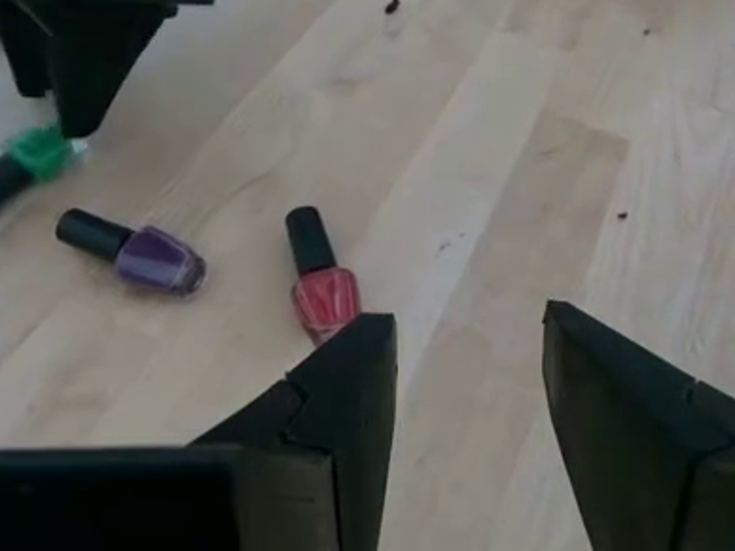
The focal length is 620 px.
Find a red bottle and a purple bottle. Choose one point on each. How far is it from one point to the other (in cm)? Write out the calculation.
Red bottle: pixel (326, 286), depth ≈ 23.6 cm
Purple bottle: pixel (160, 266), depth ≈ 23.8 cm
Difference in the image plane ≈ 6.6 cm
Depth difference = 23.8 - 23.6 = 0.2 cm
Distance = √(difference in the image plane² + depth difference²) = √(6.6² + 0.2²) = 6.6 cm
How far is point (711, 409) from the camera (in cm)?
6.7
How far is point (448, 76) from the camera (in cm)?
33.0
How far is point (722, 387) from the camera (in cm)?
23.6
